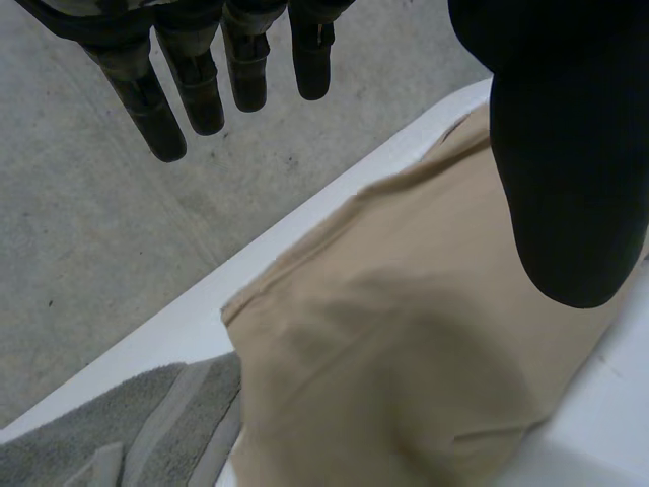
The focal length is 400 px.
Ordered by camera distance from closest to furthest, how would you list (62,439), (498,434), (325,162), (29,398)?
(498,434)
(62,439)
(29,398)
(325,162)

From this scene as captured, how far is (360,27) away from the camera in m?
0.766

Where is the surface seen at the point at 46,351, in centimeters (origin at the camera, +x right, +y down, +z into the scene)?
(-38.0, 14.3, 53.7)

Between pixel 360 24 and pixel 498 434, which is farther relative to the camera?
pixel 360 24

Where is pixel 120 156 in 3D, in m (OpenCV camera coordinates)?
(-0.296, -0.130, 0.571)

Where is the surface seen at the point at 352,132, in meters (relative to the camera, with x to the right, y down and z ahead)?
(0.052, -0.221, 0.768)

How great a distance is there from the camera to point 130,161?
578 millimetres

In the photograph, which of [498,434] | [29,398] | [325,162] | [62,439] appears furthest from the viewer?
[325,162]

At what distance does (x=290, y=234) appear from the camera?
1.886 ft

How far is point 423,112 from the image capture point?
33.75 inches

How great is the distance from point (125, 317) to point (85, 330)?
0.053 metres

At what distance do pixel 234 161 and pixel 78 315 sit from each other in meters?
0.324

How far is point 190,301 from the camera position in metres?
0.552

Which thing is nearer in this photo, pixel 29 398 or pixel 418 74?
pixel 29 398

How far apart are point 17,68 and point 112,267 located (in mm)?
281

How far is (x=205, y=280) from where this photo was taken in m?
0.616

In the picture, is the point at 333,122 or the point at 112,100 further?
the point at 333,122

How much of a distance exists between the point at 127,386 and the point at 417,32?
84.0cm

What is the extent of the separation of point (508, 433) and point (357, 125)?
68.7cm

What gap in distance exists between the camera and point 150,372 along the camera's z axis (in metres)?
0.352

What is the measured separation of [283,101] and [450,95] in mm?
390

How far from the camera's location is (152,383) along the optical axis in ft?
1.116

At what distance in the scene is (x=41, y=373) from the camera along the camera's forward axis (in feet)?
1.753
